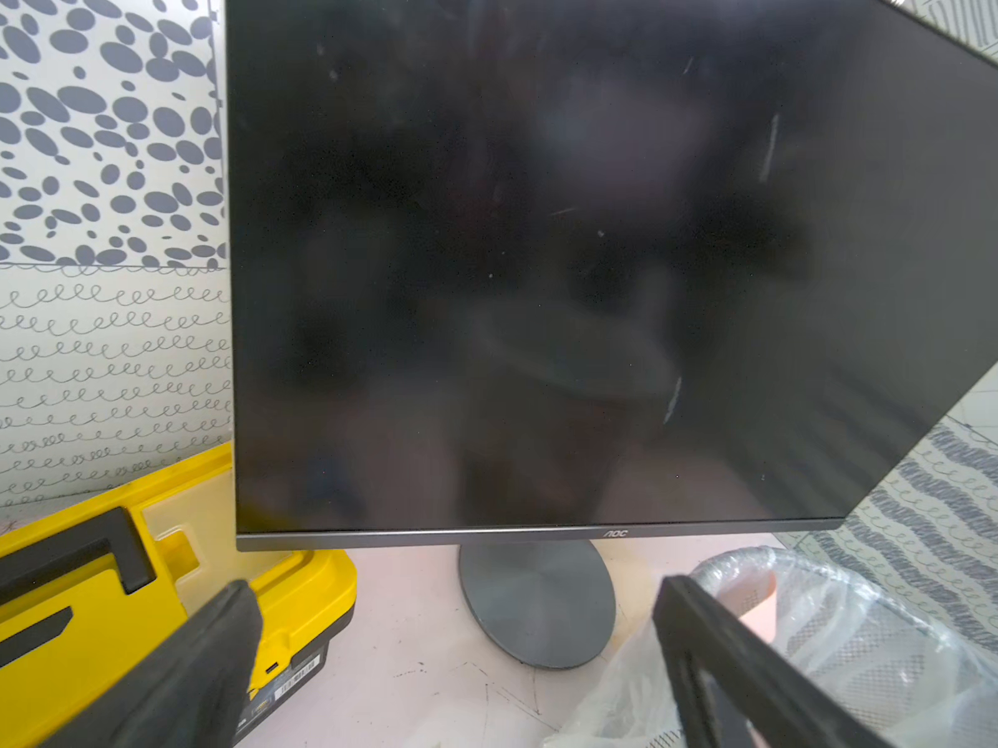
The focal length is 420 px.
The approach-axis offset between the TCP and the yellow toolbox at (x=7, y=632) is 84 millimetres.
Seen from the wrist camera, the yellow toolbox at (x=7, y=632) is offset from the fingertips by 253 millimetres to the left.
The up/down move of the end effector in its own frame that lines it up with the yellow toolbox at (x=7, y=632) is 143 millimetres down.
